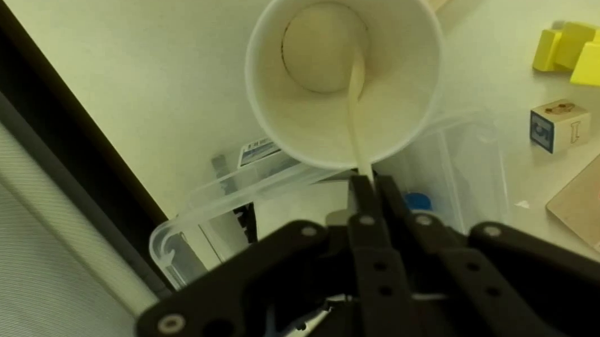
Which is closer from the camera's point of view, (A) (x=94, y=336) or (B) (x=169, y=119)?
(B) (x=169, y=119)

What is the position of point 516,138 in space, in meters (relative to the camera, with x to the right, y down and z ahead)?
(0.189, -0.026, 0.361)

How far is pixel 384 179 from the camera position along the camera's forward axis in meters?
0.162

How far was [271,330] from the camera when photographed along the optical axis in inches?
4.21

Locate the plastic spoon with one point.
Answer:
[356, 84]

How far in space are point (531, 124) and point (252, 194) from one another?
0.871ft

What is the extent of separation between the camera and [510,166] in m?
0.376

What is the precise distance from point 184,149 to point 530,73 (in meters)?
0.282

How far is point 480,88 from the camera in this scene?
332 mm

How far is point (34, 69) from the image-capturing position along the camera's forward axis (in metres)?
0.566

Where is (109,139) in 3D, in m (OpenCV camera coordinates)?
(-0.143, -0.022, 0.307)

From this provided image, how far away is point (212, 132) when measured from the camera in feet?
1.036

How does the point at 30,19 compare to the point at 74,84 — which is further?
the point at 74,84

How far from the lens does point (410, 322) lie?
0.254 ft

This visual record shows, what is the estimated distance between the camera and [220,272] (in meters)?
0.101

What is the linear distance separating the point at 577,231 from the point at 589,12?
0.611ft

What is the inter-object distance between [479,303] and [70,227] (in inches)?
13.82

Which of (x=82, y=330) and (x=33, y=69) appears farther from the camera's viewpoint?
(x=33, y=69)
